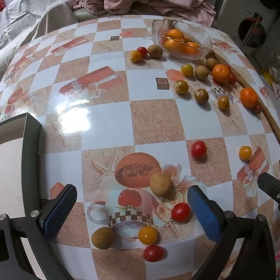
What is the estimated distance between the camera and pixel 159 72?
0.201 meters

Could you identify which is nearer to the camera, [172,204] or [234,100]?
[172,204]

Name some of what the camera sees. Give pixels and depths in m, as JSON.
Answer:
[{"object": "yellow tomato", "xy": [147, 235], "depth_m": 0.112}, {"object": "red tomato", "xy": [153, 253], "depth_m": 0.104}, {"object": "brown longan", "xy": [161, 184], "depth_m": 0.127}]

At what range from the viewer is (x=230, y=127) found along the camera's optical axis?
176 millimetres

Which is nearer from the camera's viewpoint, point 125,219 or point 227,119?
point 125,219

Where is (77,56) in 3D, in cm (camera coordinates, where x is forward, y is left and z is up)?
(21.3, 12.5, 17.7)

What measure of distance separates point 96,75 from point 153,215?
21.8 cm

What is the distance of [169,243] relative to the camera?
0.403 ft

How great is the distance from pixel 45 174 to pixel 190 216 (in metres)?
0.196

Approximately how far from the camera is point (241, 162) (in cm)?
15.9

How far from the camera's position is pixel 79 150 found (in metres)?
0.154

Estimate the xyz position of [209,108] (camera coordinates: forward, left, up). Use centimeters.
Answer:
(18.4, -11.0, 5.1)

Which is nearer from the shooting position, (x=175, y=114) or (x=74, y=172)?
(x=74, y=172)

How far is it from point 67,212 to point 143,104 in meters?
0.155

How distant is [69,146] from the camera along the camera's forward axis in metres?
0.155

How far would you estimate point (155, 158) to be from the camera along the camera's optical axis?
15.6cm

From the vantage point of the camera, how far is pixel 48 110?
0.558ft

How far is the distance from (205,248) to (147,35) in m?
0.417
